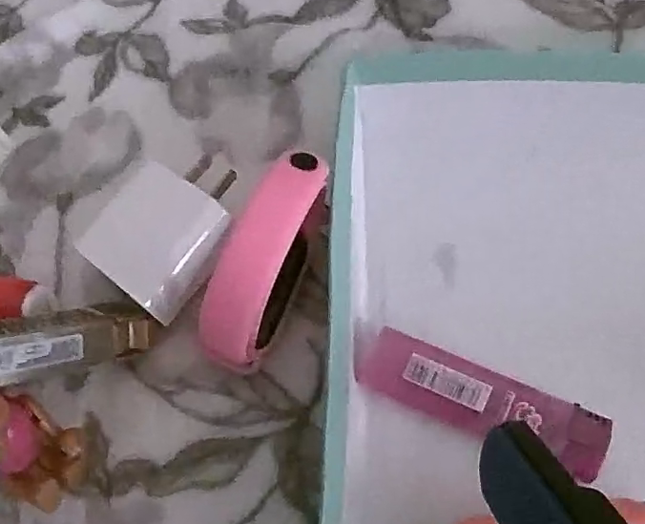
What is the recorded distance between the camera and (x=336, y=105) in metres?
0.224

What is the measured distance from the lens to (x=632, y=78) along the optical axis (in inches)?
7.56

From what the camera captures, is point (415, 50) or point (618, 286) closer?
point (618, 286)

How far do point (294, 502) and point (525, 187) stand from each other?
5.13 inches

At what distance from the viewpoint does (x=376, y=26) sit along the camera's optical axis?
9.27 inches

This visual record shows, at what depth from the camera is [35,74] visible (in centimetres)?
25.2

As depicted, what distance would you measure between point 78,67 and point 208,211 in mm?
127

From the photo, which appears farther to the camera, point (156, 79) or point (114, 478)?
point (156, 79)

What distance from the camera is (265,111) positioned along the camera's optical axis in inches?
8.91

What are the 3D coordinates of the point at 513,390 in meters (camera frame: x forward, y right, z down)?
(0.163, 0.057, 0.037)

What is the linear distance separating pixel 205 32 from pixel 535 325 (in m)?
0.184

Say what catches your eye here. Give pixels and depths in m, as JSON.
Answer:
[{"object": "teal box", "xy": [337, 246], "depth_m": 0.170}]

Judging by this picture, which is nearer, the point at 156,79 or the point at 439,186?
the point at 439,186

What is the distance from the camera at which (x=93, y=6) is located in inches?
10.09

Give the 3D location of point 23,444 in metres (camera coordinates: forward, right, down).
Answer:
(0.159, -0.091, 0.058)

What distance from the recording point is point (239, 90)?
232 mm

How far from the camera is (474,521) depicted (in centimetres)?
14.9

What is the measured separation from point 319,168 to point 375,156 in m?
0.048
